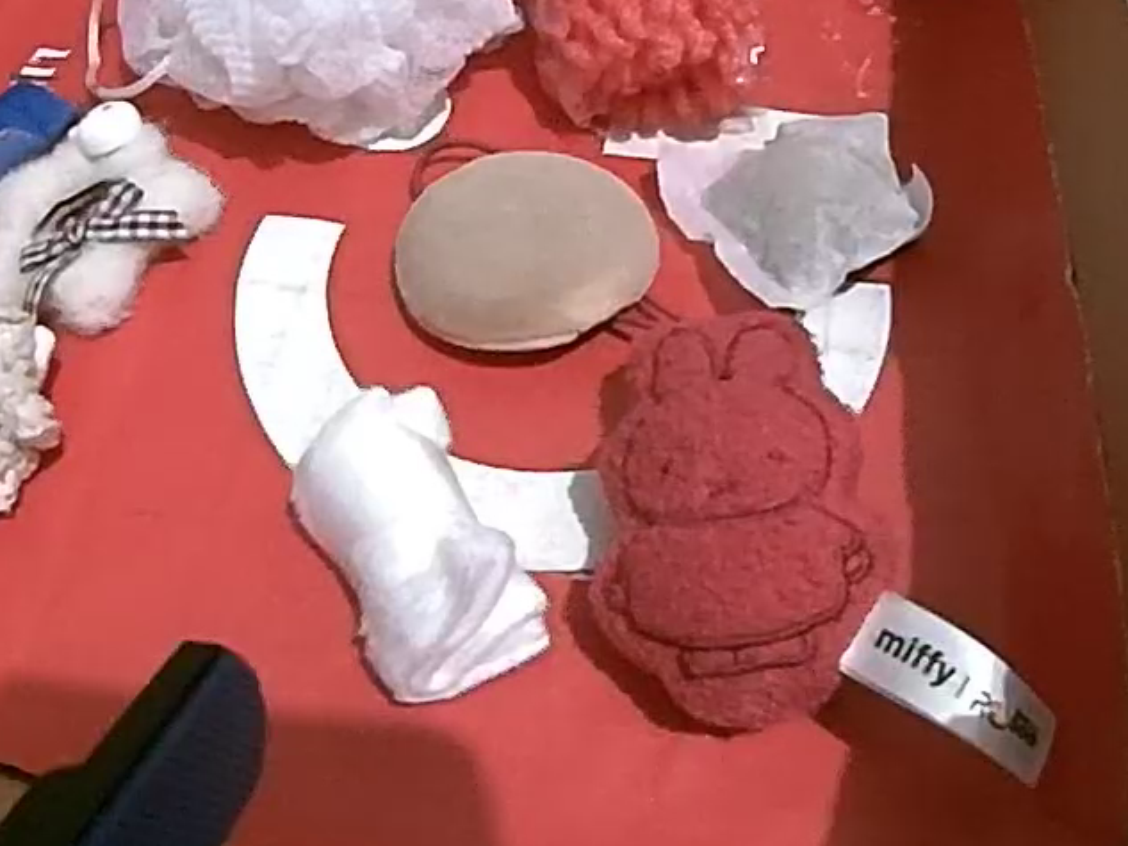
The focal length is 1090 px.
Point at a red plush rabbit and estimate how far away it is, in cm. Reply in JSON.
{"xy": [735, 529], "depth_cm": 15.6}
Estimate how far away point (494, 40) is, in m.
0.273
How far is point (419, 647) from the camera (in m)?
0.155
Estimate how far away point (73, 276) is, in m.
0.198
